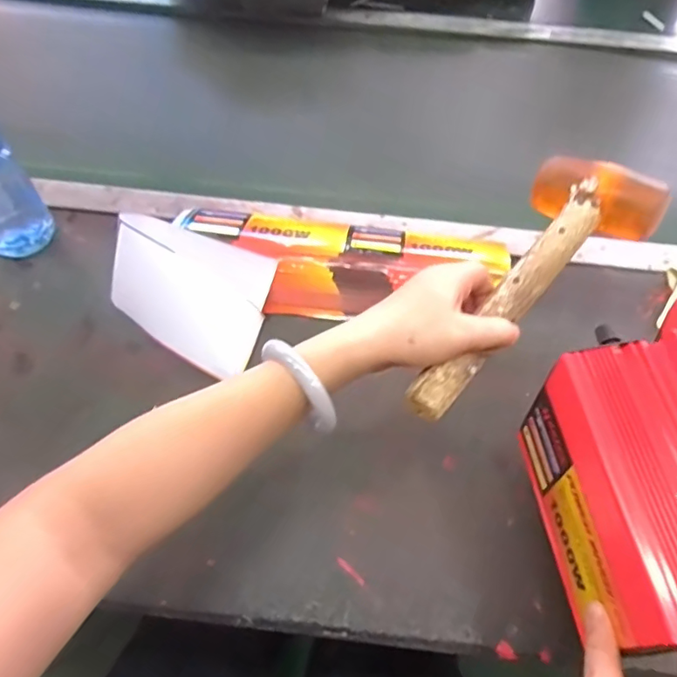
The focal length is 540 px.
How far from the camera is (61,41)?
3.553ft

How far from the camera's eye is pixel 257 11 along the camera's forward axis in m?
0.822

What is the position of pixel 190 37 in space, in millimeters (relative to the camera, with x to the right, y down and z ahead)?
(-242, -491, 929)

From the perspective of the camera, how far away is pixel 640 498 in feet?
0.993

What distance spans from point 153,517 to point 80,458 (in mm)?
55

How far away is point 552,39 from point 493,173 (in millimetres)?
248

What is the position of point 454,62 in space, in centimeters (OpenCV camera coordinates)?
(19.3, -45.2, 91.9)

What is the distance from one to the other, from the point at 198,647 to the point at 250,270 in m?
0.426

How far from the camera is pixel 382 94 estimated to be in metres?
0.925

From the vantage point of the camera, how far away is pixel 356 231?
1.917 feet

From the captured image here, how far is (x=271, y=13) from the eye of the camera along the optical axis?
82.2 cm

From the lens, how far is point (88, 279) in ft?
1.807

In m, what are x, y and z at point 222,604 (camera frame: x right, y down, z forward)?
(-0.094, 0.217, 0.433)

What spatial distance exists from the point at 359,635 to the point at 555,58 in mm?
938

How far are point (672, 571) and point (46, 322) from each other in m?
0.552

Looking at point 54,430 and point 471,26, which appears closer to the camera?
point 54,430

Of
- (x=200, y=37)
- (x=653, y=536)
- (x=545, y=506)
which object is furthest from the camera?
(x=200, y=37)

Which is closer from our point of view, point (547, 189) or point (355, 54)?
point (547, 189)

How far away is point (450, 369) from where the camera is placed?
375 mm

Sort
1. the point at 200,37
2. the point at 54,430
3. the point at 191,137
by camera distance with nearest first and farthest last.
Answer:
the point at 54,430, the point at 200,37, the point at 191,137

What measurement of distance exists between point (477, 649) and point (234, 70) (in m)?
0.975

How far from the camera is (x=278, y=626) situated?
16.02 inches

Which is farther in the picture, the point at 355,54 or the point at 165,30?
the point at 165,30
